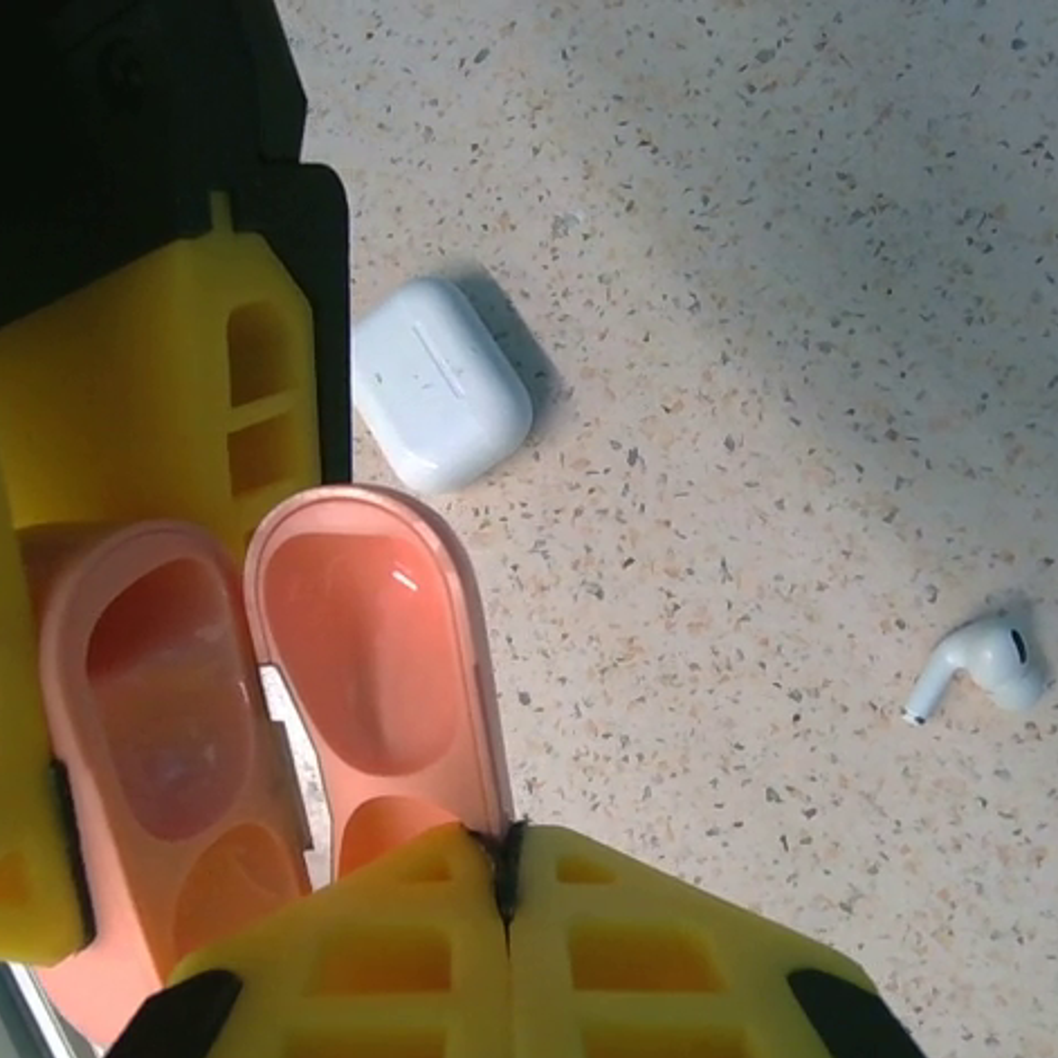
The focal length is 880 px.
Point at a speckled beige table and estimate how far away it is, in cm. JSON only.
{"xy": [856, 270], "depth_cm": 23.2}
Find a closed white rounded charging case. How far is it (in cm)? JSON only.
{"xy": [441, 382], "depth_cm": 24.3}
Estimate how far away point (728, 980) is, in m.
0.061
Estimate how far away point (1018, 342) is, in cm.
21.9
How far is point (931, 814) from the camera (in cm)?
21.6
